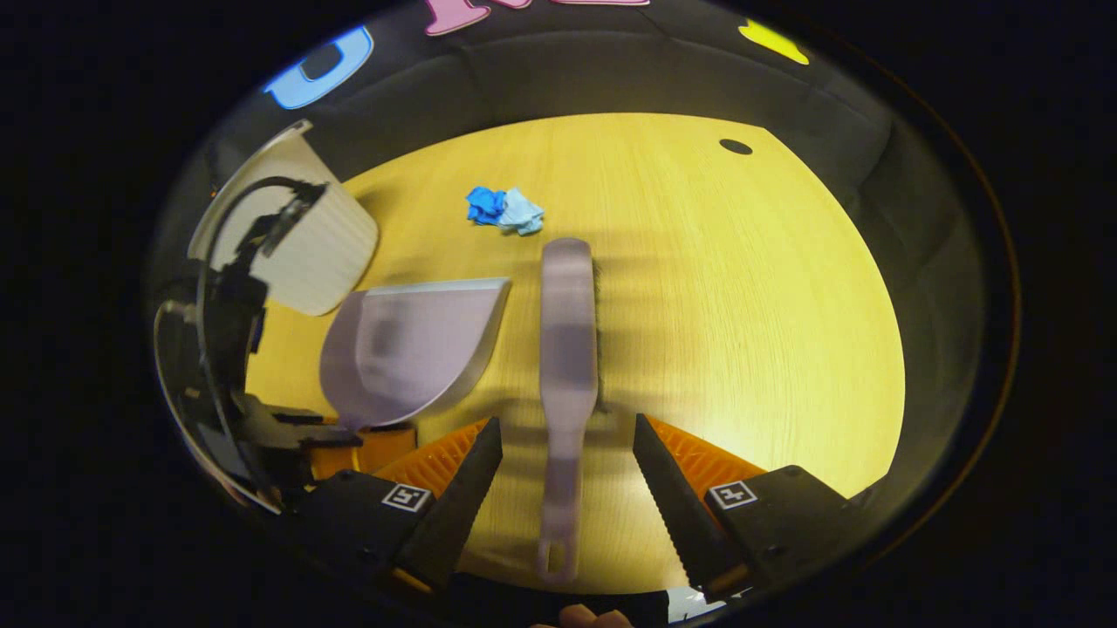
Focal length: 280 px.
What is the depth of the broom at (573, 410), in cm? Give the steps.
Real size: about 2.7 cm
Edge pixels: (544, 410), (594, 411)
Size in pixels = sqrt((594 - 544)^2 + (411 - 410)^2) = 50 px
Depth = focal length * real size / size in pixels = 280 * 2.7 / 50 = 15.1 cm
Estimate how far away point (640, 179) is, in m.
0.268
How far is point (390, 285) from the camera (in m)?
0.258
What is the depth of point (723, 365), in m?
0.179
